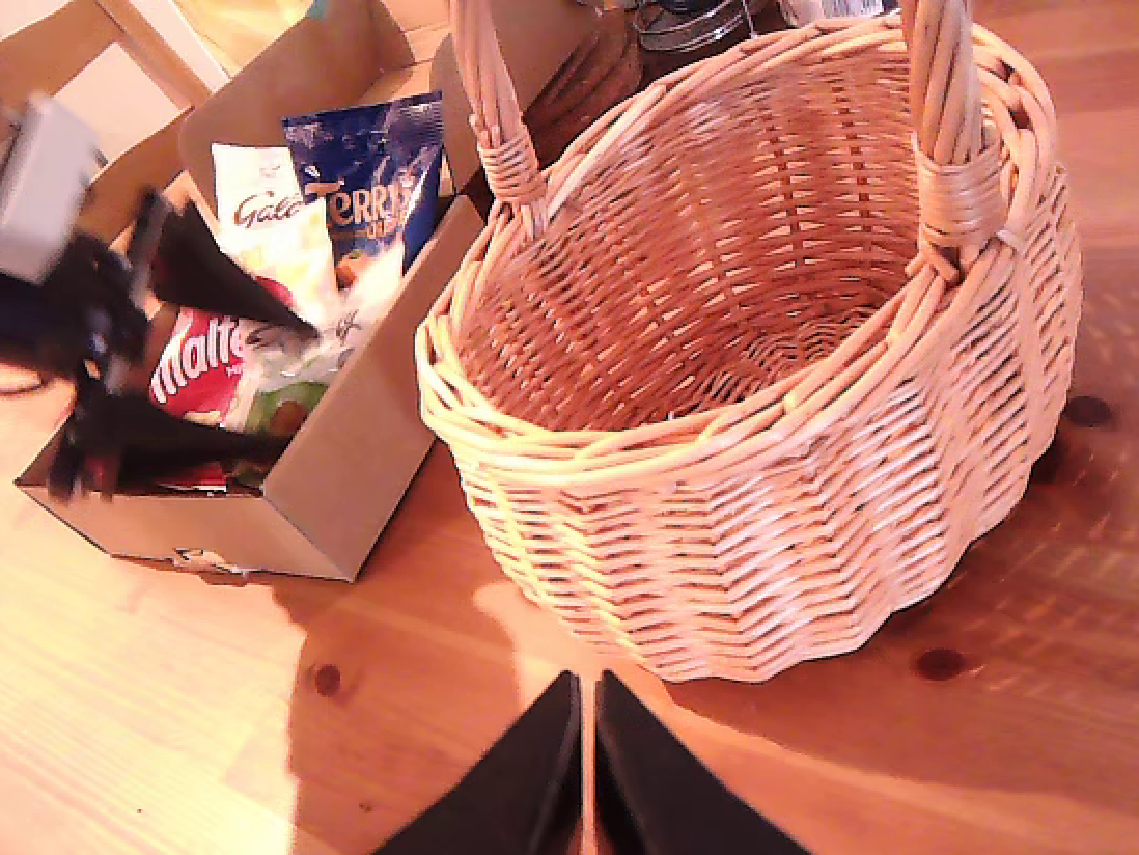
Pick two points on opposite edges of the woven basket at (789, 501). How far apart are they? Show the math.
Real size ≈ 20.3 cm
Edge pixels: (415, 341), (1075, 341)
Size in the image = 1075 - 415 = 660 px
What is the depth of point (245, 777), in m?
0.39
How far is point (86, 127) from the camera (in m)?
0.37
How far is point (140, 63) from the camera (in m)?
0.98
